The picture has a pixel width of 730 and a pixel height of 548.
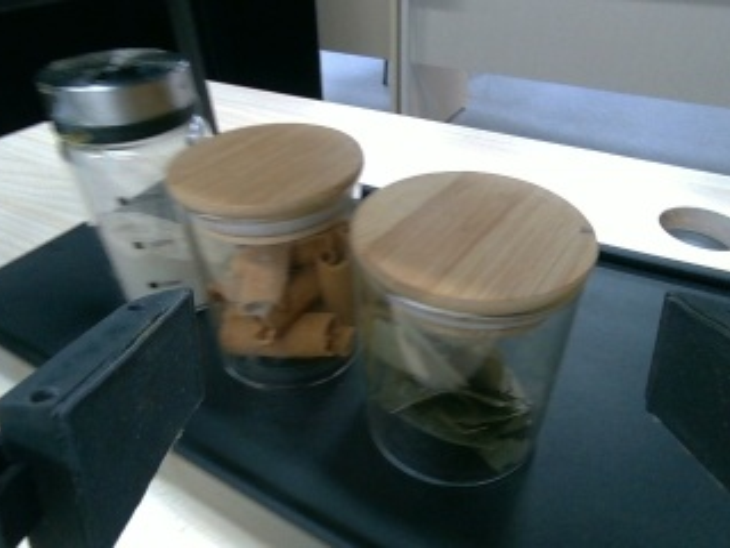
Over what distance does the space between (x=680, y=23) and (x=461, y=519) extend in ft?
5.275

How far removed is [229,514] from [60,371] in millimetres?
147

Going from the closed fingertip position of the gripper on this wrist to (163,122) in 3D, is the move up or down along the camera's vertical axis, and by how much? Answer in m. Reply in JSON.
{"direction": "up", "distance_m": 0.073}

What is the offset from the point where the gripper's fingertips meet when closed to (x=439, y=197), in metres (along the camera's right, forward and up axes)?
(0.015, 0.063, 0.036)

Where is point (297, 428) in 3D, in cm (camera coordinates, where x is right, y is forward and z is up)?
(-2.8, 20.9, -6.5)

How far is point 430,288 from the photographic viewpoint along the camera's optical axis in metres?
0.138

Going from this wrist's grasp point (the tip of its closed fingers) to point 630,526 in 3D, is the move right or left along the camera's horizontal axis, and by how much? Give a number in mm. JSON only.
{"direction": "right", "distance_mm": 85}

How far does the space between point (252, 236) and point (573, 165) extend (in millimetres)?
330

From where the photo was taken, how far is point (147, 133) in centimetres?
21.0

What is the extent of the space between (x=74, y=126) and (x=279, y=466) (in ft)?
0.530

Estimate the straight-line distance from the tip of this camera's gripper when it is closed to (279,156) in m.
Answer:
0.115

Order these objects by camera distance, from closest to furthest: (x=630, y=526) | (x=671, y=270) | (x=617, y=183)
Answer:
(x=630, y=526)
(x=671, y=270)
(x=617, y=183)

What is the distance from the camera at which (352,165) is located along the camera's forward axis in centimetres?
19.3

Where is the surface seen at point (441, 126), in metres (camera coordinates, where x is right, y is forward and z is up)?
(0.077, 0.496, 0.148)

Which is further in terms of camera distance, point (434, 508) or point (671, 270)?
point (671, 270)

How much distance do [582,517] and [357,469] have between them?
0.279ft

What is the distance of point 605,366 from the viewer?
233 millimetres

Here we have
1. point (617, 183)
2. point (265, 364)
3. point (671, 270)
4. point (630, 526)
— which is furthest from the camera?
point (617, 183)

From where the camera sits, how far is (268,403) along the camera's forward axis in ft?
0.721

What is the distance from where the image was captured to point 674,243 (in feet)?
1.048

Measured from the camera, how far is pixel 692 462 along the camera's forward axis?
193 millimetres

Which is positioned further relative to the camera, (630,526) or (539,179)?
(539,179)

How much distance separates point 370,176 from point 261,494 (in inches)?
10.99

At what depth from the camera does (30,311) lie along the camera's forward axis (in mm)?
277

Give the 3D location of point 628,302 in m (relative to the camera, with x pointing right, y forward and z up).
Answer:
(0.144, 0.267, -0.016)

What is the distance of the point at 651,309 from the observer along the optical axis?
0.262 metres

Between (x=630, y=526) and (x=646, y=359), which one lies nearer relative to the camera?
(x=630, y=526)
